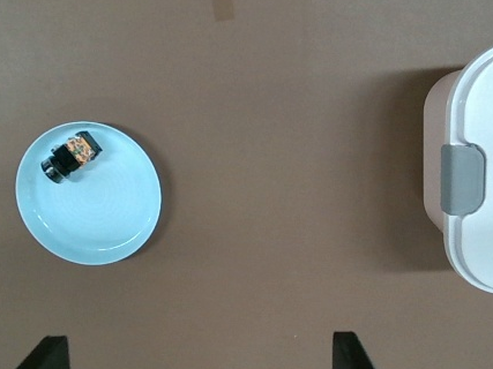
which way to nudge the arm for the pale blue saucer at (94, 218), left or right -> left
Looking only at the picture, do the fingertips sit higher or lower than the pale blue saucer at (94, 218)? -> lower
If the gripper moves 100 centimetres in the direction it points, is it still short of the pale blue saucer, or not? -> nope
